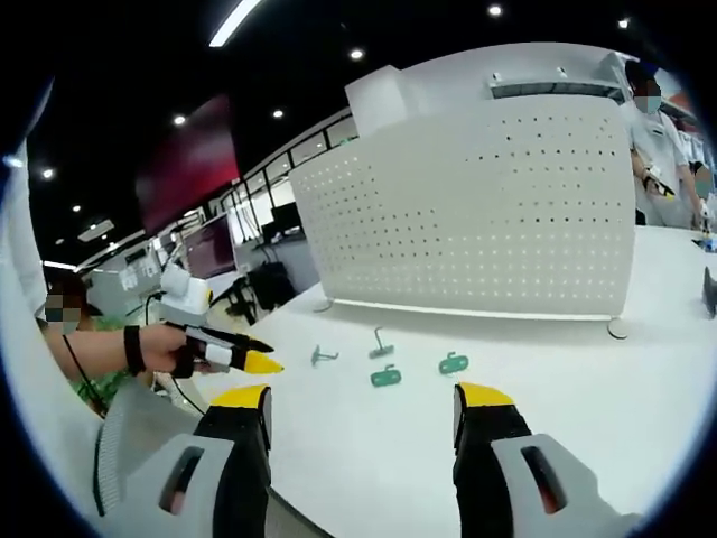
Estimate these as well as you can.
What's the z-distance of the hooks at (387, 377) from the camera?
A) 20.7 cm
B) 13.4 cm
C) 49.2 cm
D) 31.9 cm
D
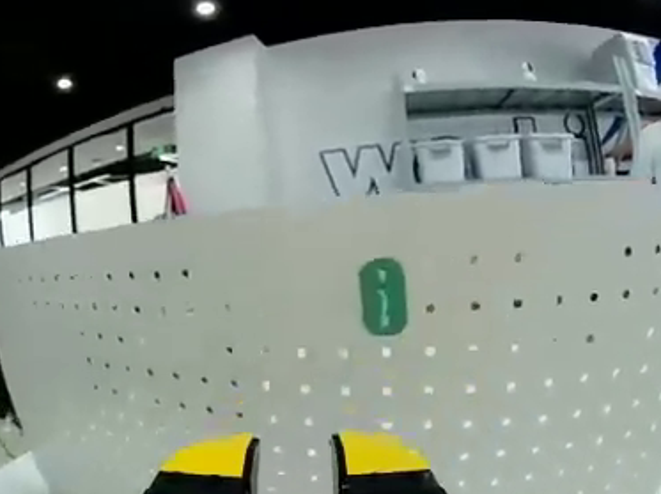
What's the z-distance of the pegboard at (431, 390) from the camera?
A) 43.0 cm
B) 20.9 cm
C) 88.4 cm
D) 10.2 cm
B
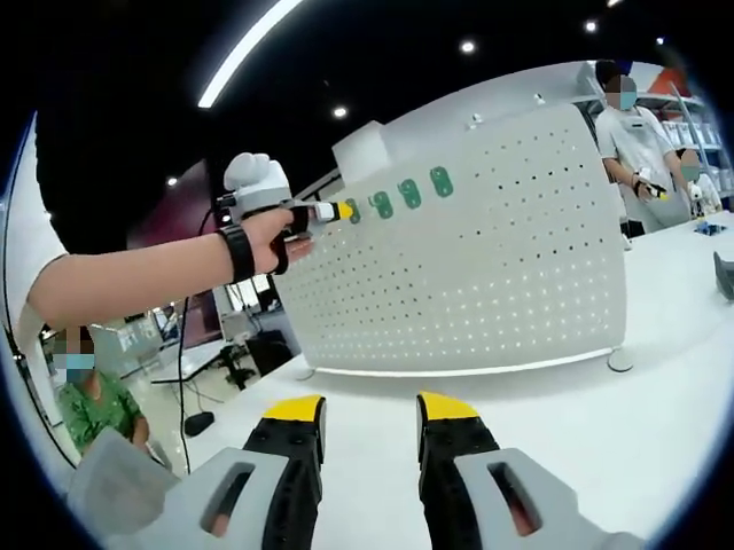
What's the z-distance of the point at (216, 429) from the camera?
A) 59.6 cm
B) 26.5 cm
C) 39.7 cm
C
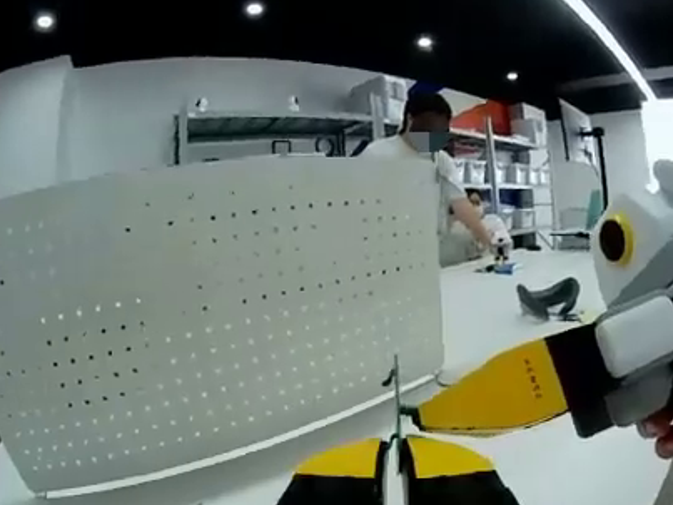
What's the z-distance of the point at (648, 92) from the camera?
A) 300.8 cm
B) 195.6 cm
A
